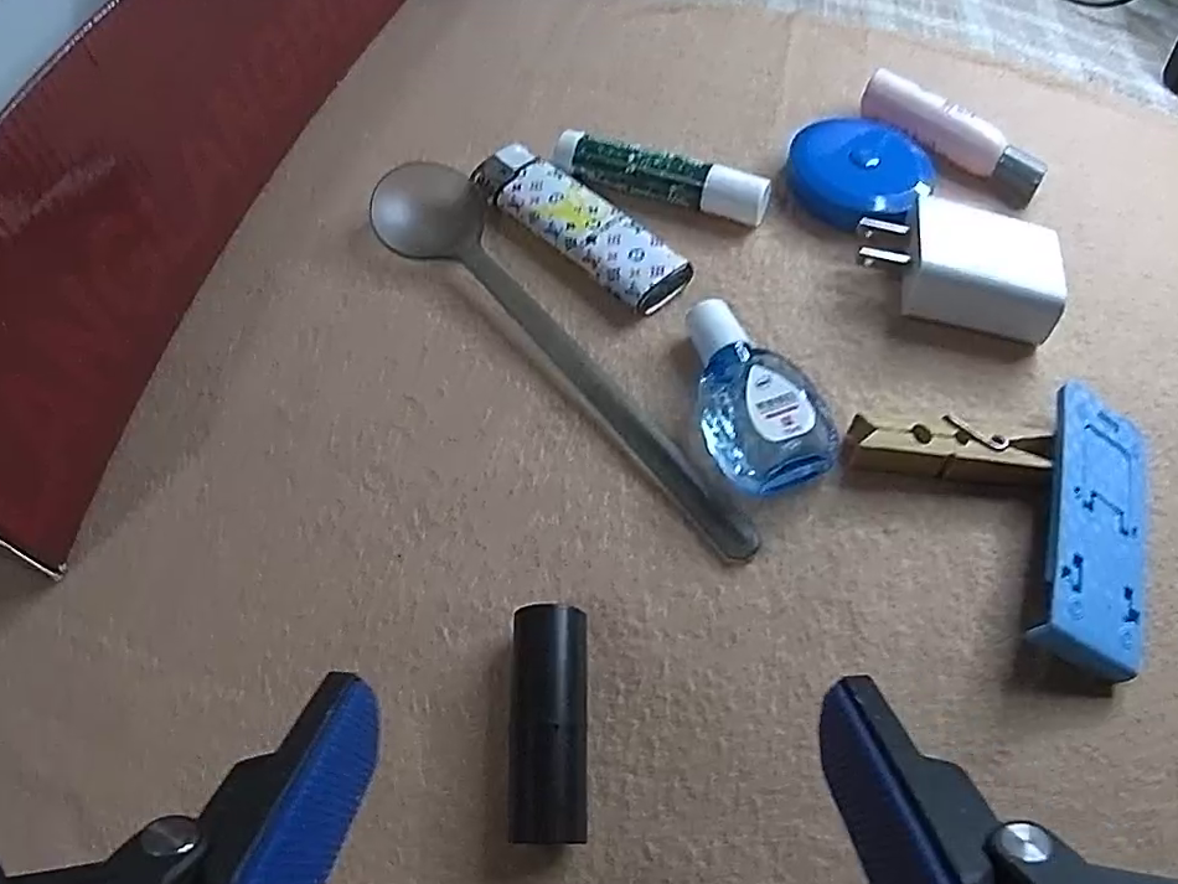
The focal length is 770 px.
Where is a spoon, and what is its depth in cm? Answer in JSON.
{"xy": [543, 344], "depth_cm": 20.9}
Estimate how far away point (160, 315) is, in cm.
21.6
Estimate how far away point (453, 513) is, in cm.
19.3
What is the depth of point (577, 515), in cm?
19.0
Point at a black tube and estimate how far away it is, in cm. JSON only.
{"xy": [549, 724], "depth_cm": 15.5}
